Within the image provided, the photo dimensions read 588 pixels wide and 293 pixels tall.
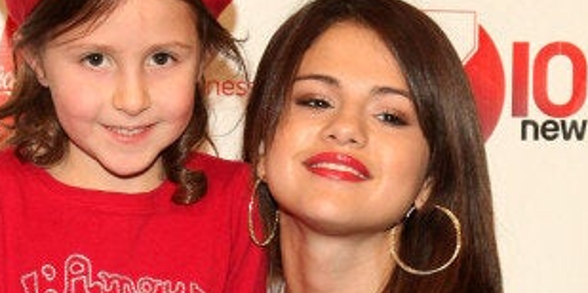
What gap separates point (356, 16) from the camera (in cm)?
158

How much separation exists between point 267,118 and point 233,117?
0.37m

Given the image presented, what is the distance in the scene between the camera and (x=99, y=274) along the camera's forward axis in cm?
144

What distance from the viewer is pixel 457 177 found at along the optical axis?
156 centimetres

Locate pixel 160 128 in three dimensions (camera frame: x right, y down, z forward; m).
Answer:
(-0.14, -0.02, 1.44)

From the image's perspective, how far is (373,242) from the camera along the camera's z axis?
5.36 ft

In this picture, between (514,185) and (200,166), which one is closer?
(200,166)

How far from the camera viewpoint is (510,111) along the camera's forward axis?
6.53 feet

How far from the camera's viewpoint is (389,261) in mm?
1662

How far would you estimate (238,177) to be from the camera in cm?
160

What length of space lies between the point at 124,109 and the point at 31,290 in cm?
21

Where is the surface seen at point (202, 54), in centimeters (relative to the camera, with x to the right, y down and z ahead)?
(-10, -10, 151)

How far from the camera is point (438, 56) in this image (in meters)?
1.54

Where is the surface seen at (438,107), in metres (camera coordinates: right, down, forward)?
(0.16, -0.04, 1.53)

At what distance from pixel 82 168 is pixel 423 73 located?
39 centimetres

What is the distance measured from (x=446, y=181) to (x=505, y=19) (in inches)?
19.1

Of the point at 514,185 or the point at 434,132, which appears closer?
the point at 434,132

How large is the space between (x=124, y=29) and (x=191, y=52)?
9 cm

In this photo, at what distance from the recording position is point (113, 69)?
1.41 metres

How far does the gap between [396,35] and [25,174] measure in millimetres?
438

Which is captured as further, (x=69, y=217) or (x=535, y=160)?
(x=535, y=160)
